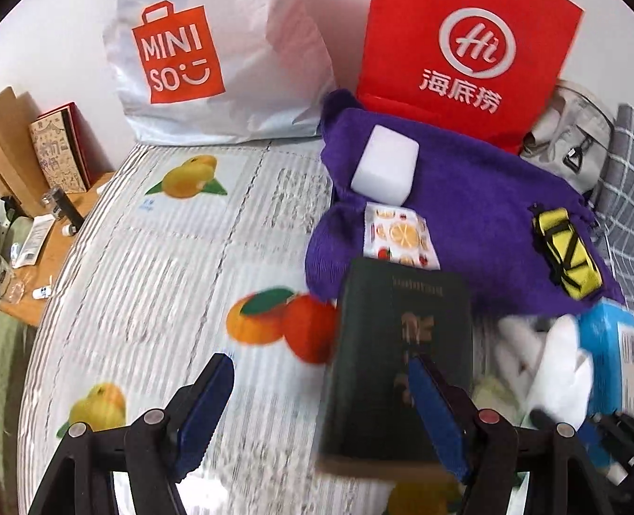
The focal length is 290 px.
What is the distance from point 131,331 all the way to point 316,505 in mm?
185

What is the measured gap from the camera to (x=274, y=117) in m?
0.266

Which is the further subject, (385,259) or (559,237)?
(559,237)

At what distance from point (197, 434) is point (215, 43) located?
9.83 inches

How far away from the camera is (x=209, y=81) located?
20.5 cm

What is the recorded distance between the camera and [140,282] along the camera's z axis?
0.684ft

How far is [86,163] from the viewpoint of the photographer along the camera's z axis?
479 mm

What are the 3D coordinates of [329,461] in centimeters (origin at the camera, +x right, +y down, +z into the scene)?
(0.5, 9.1, 10.7)

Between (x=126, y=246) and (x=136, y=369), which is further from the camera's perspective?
(x=126, y=246)

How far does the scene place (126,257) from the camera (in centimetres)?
22.0

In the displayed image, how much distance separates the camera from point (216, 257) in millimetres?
225

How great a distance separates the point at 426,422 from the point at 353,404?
1.72 inches

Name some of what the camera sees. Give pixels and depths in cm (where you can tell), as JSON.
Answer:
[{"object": "yellow pouch", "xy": [566, 249], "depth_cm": 23.1}, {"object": "small orange-print packet", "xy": [399, 235], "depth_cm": 23.5}, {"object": "red paper bag", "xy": [467, 44]}, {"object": "purple towel", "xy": [467, 219], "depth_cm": 26.6}, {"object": "white sponge", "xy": [385, 165], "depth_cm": 24.6}, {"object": "dark green book", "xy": [396, 360], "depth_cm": 13.1}]

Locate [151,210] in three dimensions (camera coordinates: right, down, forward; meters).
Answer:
(-0.160, -0.049, 0.247)

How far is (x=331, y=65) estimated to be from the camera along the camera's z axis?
0.271 m

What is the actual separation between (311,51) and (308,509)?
1.228 feet

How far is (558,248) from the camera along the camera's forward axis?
0.234m

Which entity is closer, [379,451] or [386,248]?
[379,451]
